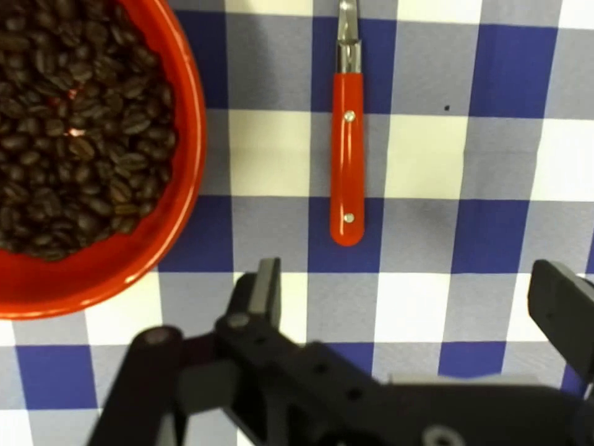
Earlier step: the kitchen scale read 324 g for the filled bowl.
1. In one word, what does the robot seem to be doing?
Grasping
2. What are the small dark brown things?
Coffee beans
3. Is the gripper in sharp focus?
No, the dark gripper in the foreground looks blurry.
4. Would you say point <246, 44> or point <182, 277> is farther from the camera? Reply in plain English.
point <182, 277>
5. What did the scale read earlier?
324 g
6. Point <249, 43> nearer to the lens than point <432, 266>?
Yes
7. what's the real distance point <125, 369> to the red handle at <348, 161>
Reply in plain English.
15.1cm or so.
